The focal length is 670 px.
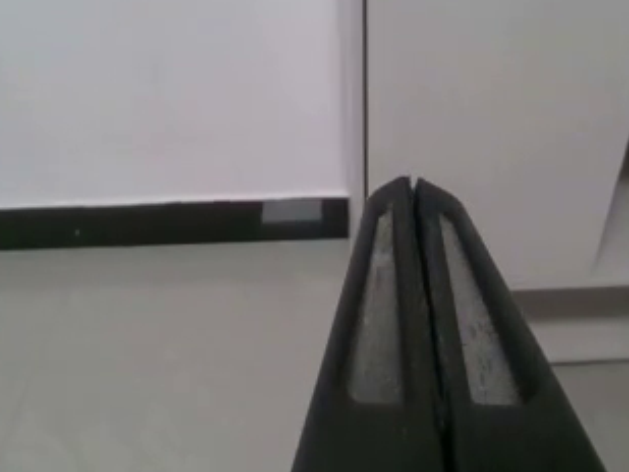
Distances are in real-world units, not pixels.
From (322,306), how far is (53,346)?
286 mm

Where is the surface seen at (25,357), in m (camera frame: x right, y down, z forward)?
(-0.300, 0.126, 0.707)

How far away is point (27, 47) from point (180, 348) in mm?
340

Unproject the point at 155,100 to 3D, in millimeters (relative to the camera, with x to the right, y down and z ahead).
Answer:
(-168, -142, 710)

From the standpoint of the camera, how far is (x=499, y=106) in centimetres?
48.0

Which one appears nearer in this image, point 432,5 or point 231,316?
point 432,5

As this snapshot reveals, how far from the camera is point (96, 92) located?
70.5 centimetres

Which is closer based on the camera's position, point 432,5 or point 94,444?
point 432,5

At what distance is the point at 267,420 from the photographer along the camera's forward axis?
647mm

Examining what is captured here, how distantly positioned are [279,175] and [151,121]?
0.500 ft

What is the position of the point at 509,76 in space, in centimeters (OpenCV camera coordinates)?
(13.8, -11.4, 46.5)

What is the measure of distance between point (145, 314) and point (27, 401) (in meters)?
0.143

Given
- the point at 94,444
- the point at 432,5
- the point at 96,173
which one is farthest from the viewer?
the point at 96,173

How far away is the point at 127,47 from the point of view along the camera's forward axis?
0.677 metres

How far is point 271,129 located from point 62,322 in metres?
0.309

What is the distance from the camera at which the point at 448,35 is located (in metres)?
0.445

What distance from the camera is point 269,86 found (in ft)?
2.306

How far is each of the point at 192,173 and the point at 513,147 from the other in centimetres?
39.3

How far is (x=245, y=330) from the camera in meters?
0.722

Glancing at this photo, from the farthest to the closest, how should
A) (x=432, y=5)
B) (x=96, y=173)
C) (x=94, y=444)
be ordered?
1. (x=96, y=173)
2. (x=94, y=444)
3. (x=432, y=5)

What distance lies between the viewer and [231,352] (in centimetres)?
70.2

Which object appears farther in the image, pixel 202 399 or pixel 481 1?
pixel 202 399

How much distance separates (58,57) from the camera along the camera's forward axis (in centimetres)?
68.2
